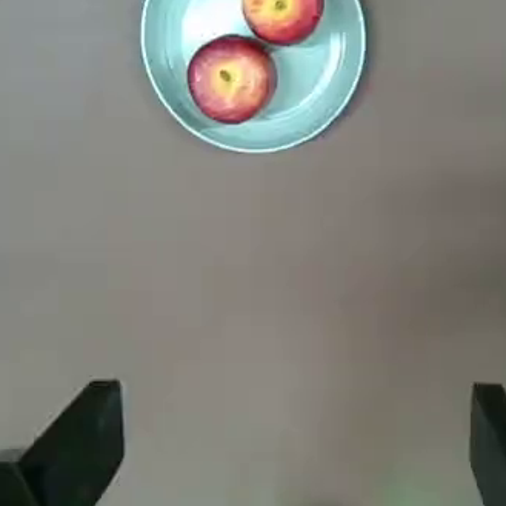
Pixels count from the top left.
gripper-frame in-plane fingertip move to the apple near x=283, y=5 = 4 cm left and 16 cm up
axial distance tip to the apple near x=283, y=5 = 35 cm
